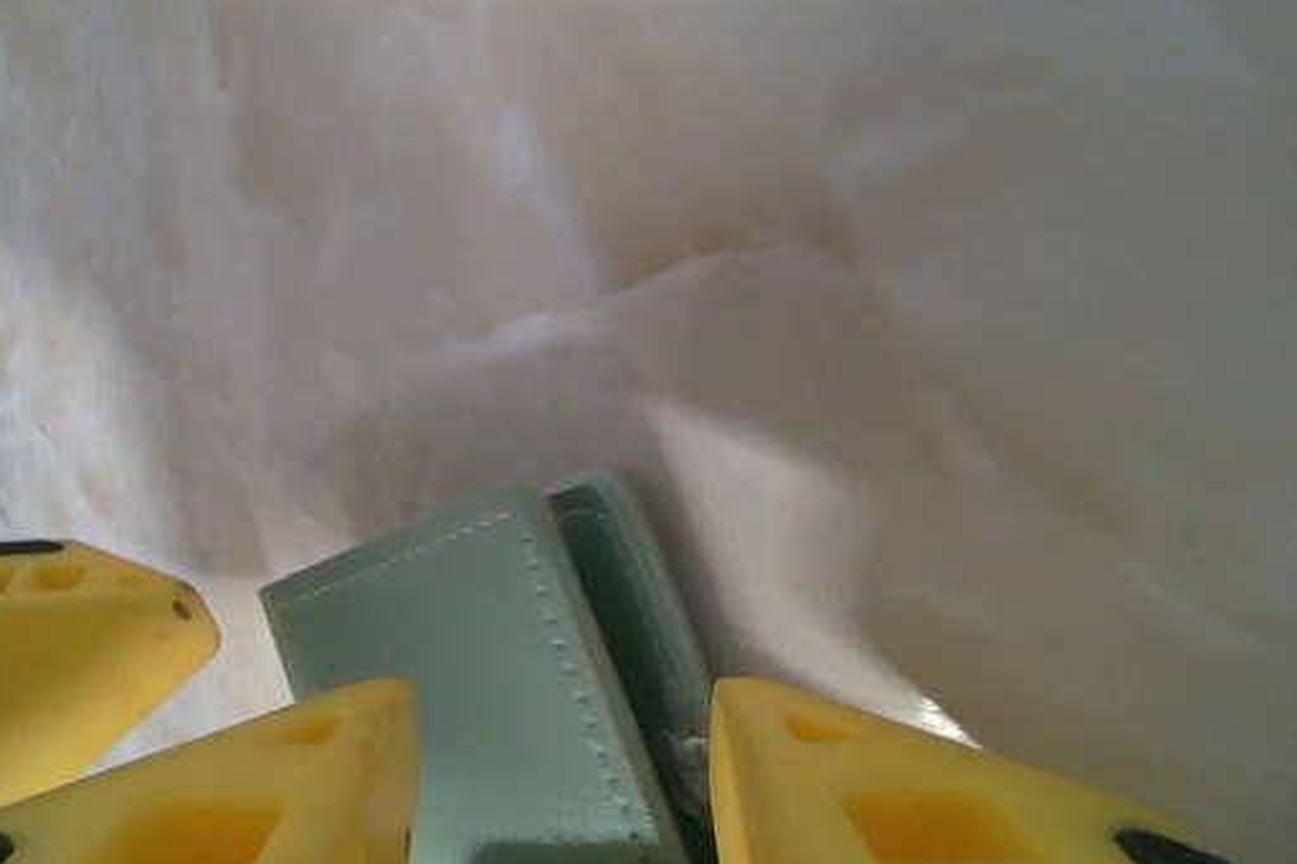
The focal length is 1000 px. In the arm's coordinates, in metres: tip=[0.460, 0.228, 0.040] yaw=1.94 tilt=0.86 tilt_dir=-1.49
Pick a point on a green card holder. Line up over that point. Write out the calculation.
Green card holder: at (525, 606)
Spot straight below the gripper: (693, 656)
Gap right in the image ≈ -0.015 m
Gap up in the image ≈ 0.004 m
Image right, in the arm's axes = (cos(yaw), sin(yaw)) = (cos(1.94), sin(1.94)) = (-0.361, 0.933)
Image up, in the arm's axes = (-sin(yaw), cos(yaw)) = (-0.933, -0.361)
Move = gap right × image right + gap up × image up = -0.015 × (-0.361, 0.933) + 0.004 × (-0.933, -0.361) = (0.002, -0.015) m
Goal = tip + move = (0.460, 0.228) + (0.002, -0.015) = (0.462, 0.213) m
Distance to move = √(0.002² + (-0.015)²) = 0.015 m
Lined up already (within 0.02 m)? 0.015 < 0.02, so yes
